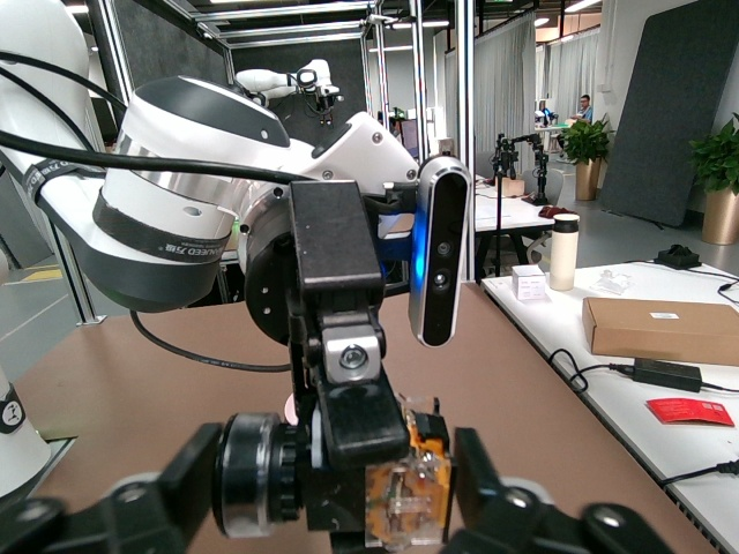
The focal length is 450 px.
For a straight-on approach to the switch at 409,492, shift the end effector 2.4 cm to the right and 1.4 cm down.
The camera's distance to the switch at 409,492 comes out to 15.6 cm.
